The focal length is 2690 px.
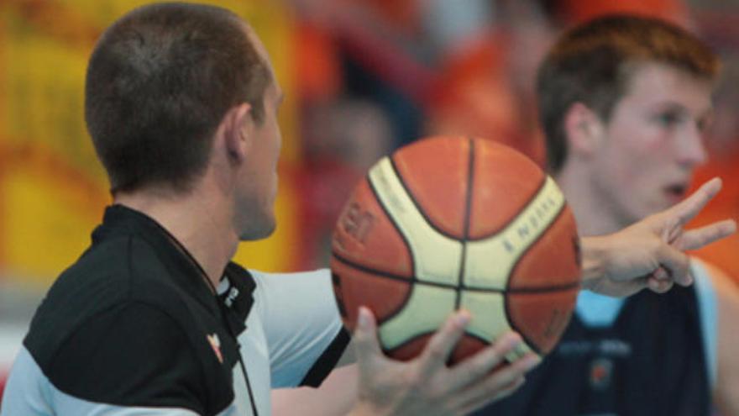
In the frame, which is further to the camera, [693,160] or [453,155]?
[693,160]

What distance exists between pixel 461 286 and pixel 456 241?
0.12m

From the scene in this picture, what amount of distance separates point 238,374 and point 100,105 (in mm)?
625

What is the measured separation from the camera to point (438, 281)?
5035 millimetres

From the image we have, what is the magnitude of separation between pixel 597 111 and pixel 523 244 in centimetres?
451

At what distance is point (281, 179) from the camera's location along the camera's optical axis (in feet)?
48.4

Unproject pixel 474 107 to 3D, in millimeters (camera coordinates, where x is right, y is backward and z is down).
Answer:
(593, -15266, -571)

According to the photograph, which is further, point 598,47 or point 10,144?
point 10,144

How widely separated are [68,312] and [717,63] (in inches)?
203

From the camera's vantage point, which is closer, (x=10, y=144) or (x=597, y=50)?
(x=597, y=50)

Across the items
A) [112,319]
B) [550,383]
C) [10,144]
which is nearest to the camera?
[112,319]

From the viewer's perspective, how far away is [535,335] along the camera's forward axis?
519 cm

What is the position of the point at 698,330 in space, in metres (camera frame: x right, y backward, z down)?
(1.10, -9.02, 0.41)

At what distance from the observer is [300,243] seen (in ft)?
49.0

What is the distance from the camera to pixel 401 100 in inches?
612

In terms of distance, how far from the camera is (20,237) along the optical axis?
13516mm

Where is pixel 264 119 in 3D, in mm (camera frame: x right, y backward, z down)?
(-221, -5656, -185)

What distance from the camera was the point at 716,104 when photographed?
54.7ft

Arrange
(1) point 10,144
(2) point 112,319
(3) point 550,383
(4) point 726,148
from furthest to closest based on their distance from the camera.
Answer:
(4) point 726,148
(1) point 10,144
(3) point 550,383
(2) point 112,319

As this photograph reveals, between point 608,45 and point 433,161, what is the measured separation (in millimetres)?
4593

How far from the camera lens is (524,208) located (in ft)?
17.1

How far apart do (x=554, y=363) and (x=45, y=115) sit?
5612 millimetres

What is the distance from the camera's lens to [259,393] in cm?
579
